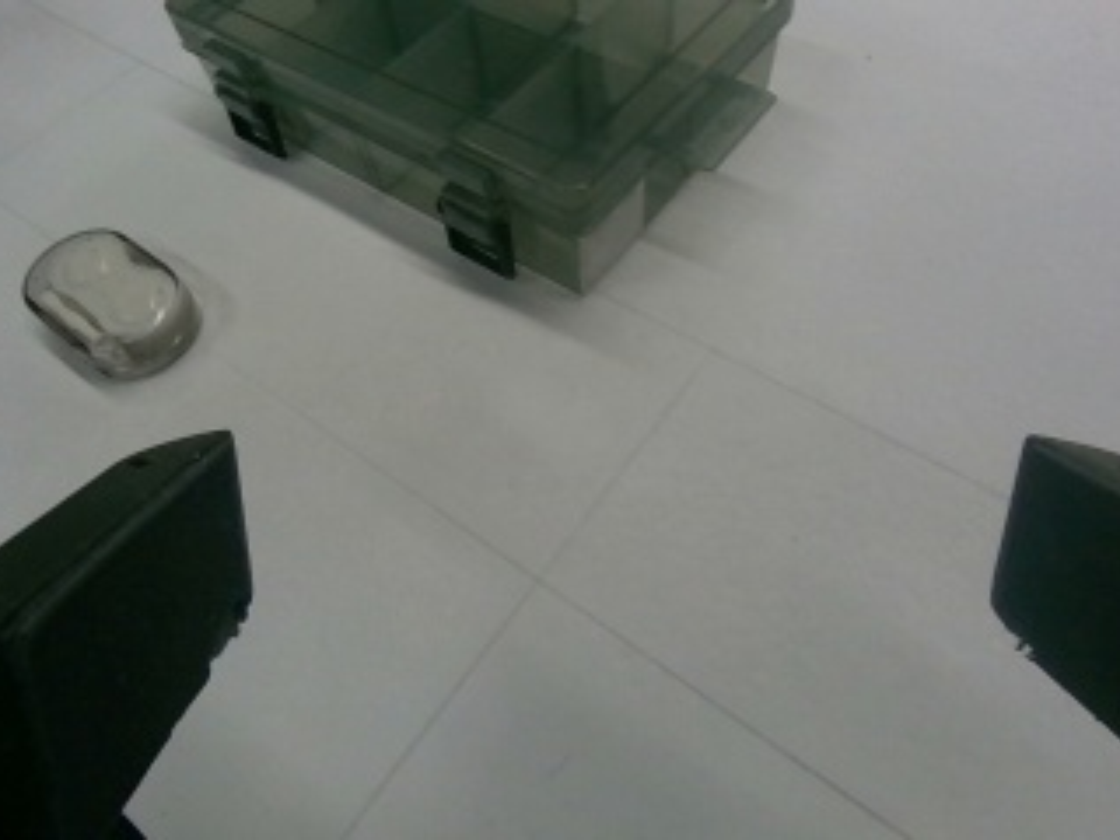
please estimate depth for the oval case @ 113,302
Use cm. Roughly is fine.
26 cm, roughly.
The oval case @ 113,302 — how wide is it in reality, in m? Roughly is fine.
I'd estimate 0.04 m.
